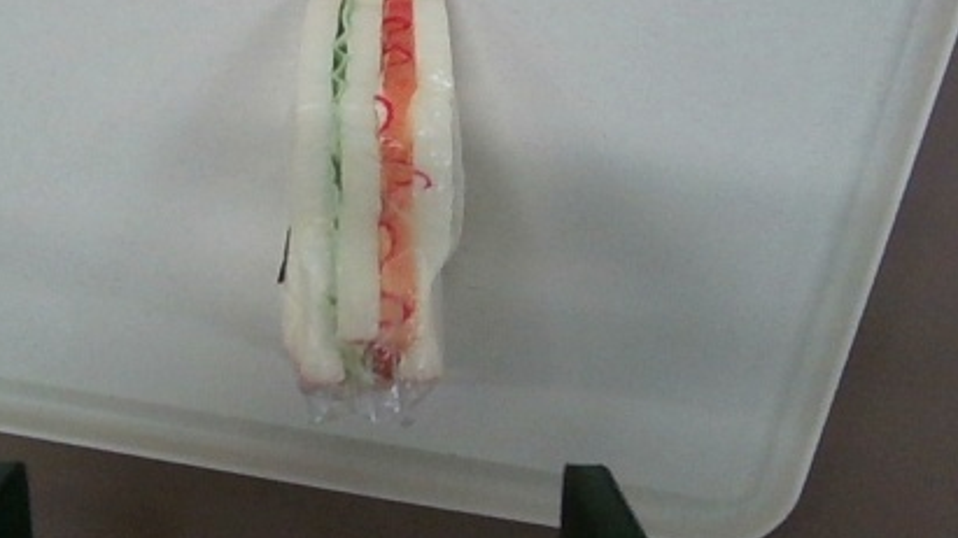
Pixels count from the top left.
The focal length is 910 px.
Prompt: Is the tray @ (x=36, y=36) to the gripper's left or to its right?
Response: Left

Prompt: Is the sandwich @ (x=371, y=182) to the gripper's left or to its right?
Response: Right

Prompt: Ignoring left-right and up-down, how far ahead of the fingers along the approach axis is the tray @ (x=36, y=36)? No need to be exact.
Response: ~185 millimetres

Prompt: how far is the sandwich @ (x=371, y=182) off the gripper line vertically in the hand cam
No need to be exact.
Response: Up 36 millimetres

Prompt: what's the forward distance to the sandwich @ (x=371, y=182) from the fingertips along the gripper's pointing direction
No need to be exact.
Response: ~107 millimetres

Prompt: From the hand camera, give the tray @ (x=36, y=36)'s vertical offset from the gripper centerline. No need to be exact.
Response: Up 79 millimetres

